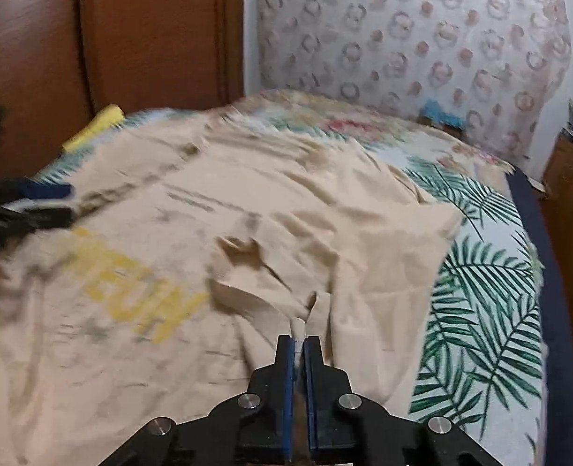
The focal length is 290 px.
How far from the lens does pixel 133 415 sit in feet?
0.388

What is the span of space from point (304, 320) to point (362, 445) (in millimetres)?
116

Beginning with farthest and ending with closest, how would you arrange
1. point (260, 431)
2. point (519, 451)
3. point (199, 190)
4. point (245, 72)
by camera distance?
1. point (245, 72)
2. point (199, 190)
3. point (519, 451)
4. point (260, 431)

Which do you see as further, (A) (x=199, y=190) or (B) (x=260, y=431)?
(A) (x=199, y=190)

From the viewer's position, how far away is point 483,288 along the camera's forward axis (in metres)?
0.206

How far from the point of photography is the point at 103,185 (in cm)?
30.3

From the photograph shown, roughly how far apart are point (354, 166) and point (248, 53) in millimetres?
2257

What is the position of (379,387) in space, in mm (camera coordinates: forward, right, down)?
(136, 50, 83)

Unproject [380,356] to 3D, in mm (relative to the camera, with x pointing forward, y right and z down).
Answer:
(151, 55, 71)

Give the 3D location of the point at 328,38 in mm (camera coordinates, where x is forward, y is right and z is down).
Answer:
(1778, 282, -1442)

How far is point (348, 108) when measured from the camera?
1425 mm

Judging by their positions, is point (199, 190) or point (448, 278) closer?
point (448, 278)

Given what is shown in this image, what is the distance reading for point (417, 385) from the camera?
0.146 meters

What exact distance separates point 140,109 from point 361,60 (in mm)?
1549

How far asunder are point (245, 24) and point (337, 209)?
2319mm

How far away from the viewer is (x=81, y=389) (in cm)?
12.3

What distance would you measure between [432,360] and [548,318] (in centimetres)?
65.6

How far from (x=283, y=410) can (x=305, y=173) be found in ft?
0.837

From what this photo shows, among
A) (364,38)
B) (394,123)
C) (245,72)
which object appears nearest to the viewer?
(394,123)

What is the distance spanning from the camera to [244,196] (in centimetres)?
27.2

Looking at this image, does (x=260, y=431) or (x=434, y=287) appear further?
(x=434, y=287)

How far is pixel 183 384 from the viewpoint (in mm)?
138

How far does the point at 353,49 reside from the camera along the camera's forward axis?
1.753 m
